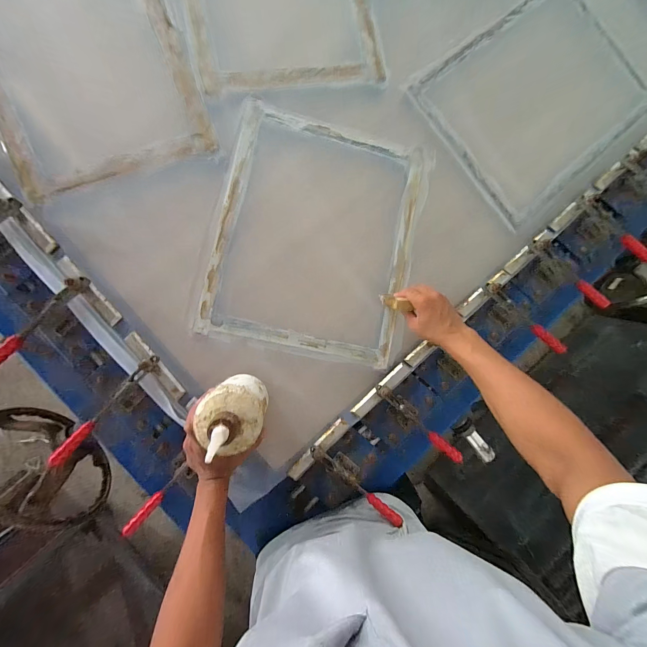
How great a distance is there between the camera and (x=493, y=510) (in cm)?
106.2

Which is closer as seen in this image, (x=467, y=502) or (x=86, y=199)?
(x=86, y=199)

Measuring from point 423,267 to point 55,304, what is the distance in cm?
69.4

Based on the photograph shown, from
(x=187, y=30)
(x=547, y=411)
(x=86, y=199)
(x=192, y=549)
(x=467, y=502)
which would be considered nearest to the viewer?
(x=547, y=411)

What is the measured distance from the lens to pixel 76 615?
3.290 ft

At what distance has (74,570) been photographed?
99.5 cm

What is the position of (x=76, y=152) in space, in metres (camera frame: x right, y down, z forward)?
(-0.470, -0.326, 0.544)

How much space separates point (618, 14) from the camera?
2.577 feet

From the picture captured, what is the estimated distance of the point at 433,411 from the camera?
621mm

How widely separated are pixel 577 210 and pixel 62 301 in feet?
3.50

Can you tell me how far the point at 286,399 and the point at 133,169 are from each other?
539 millimetres

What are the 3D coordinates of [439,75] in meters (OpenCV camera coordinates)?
(0.262, -0.558, 0.641)

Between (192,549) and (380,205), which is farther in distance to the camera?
(380,205)

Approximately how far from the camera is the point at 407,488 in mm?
675

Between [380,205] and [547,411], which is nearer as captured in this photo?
[547,411]

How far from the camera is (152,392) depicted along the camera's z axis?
51.1 centimetres

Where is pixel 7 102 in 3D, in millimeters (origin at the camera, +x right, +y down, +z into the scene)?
(-602, -420, 544)

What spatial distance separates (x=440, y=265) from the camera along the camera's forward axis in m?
0.63

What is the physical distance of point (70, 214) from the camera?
0.53 meters

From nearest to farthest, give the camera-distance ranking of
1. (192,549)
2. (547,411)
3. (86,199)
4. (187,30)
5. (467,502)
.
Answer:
(547,411) → (192,549) → (86,199) → (187,30) → (467,502)

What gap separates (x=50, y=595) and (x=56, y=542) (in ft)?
0.56

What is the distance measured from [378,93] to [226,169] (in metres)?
0.38

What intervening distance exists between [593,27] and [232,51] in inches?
34.30
